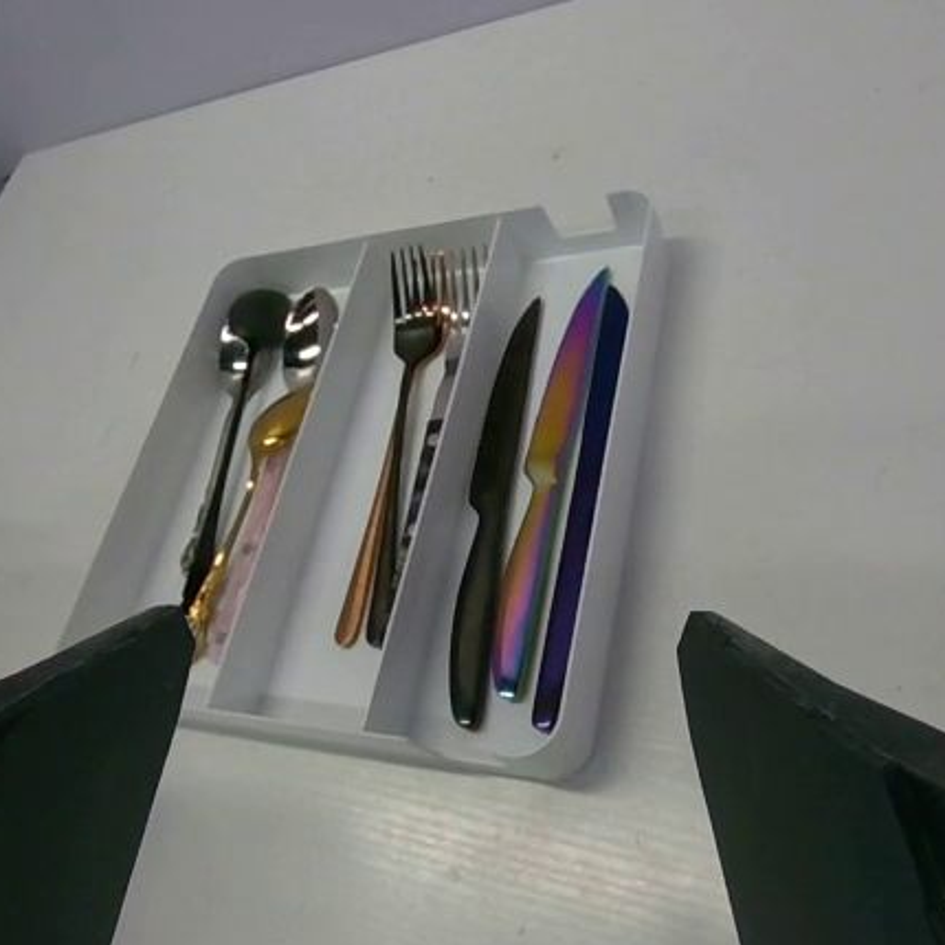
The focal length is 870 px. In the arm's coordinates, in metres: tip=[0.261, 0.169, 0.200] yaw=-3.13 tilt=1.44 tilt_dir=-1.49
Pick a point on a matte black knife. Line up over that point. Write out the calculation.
Matte black knife: at (499, 440)
Where the gripper would land: (693, 839)
Gap right in the image ≈ -0.061 m
Gap up in the image ≈ 0.176 m
Image right, in the arm's axes = (cos(yaw), sin(yaw)) = (cos(-3.13), sin(-3.13)) = (-1.000, -0.012)
Image up, in the arm's axes = (-sin(yaw), cos(yaw)) = (0.012, -1.000)
Move = gap right × image right + gap up × image up = -0.061 × (-1.000, -0.012) + 0.176 × (0.012, -1.000) = (0.063, -0.175) m
Goal = tip + move = (0.261, 0.169) + (0.063, -0.175) = (0.324, -0.006) m
Distance to move = √(0.063² + (-0.175)²) = 0.186 m
Lined up before the move (within 0.02 m)? 0.186 ≥ 0.02, so no
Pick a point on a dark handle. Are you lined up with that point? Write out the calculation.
Dark handle: at (475, 609)
Where the gripper would land: (693, 839)
Gap right in the image ≈ -0.074 m
Gap up in the image ≈ 0.095 m
Image right, in the arm's axes = (cos(yaw), sin(yaw)) = (cos(-3.13), sin(-3.13)) = (-1.000, -0.012)
Image up, in the arm's axes = (-sin(yaw), cos(yaw)) = (0.012, -1.000)
Move = gap right × image right + gap up × image up = -0.074 × (-1.000, -0.012) + 0.095 × (0.012, -1.000) = (0.075, -0.094) m
Goal = tip + move = (0.261, 0.169) + (0.075, -0.094) = (0.336, 0.075) m
Distance to move = √(0.075² + (-0.094)²) = 0.120 m
Lined up (within 0.02 m)? 0.120 ≥ 0.02, so no
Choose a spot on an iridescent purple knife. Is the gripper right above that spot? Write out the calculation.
Iridescent purple knife: at (554, 434)
Where the gripper would land: (693, 839)
Gap right in the image ≈ -0.035 m
Gap up in the image ≈ 0.172 m
Image right, in the arm's axes = (cos(yaw), sin(yaw)) = (cos(-3.13), sin(-3.13)) = (-1.000, -0.012)
Image up, in the arm's axes = (-sin(yaw), cos(yaw)) = (0.012, -1.000)
Move = gap right × image right + gap up × image up = -0.035 × (-1.000, -0.012) + 0.172 × (0.012, -1.000) = (0.037, -0.172) m
Goal = tip + move = (0.261, 0.169) + (0.037, -0.172) = (0.298, -0.003) m
Distance to move = √(0.037² + (-0.172)²) = 0.176 m
Lined up (within 0.02 m)? 0.176 ≥ 0.02, so no
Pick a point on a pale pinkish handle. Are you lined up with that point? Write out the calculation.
Pale pinkish handle: at (264, 493)
Where the gripper would land: (693, 839)
Gap right in the image ≈ -0.188 m
Gap up in the image ≈ 0.180 m
Image right, in the arm's axes = (cos(yaw), sin(yaw)) = (cos(-3.13), sin(-3.13)) = (-1.000, -0.012)
Image up, in the arm's axes = (-sin(yaw), cos(yaw)) = (0.012, -1.000)
Move = gap right × image right + gap up × image up = -0.188 × (-1.000, -0.012) + 0.180 × (0.012, -1.000) = (0.190, -0.178) m
Goal = tip + move = (0.261, 0.169) + (0.190, -0.178) = (0.451, -0.009) m
Distance to move = √(0.190² + (-0.178)²) = 0.260 m
Lined up (within 0.02 m)? 0.260 ≥ 0.02, so no
